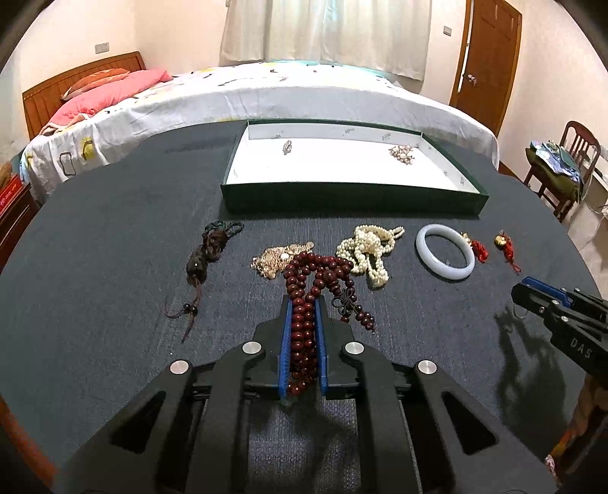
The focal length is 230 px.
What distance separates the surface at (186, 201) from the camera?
243 mm.
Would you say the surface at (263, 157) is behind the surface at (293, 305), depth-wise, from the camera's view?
Yes.
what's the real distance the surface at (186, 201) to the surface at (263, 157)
129 mm.
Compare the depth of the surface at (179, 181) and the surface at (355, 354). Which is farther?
The surface at (179, 181).
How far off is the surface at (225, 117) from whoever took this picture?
510 mm.
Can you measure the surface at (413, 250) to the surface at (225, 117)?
541 mm.
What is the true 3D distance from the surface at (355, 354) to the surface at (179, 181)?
299 mm.
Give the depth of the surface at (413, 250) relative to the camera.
207 mm.
